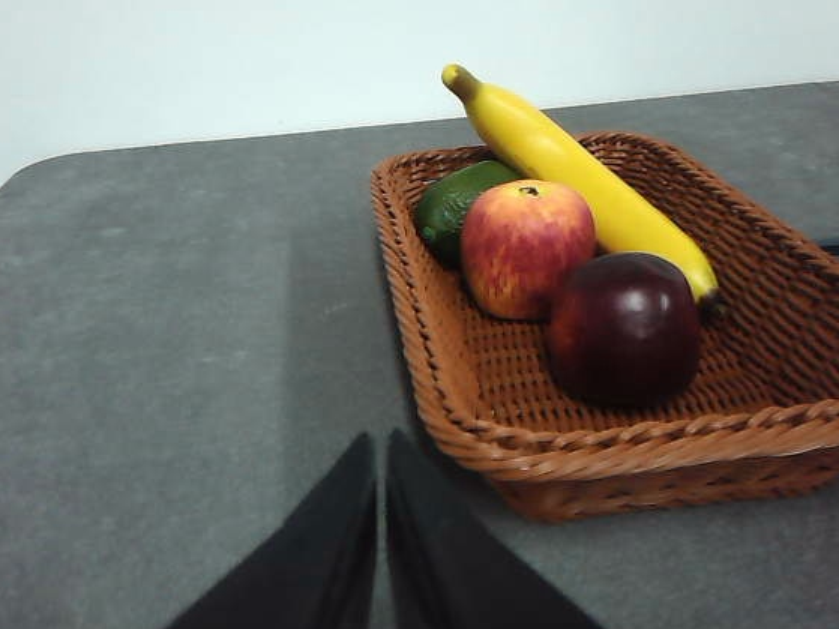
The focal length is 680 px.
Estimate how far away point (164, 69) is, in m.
0.66
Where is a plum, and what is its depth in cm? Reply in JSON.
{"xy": [623, 328], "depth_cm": 26.8}
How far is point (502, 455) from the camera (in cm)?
21.3
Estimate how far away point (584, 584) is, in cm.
23.9
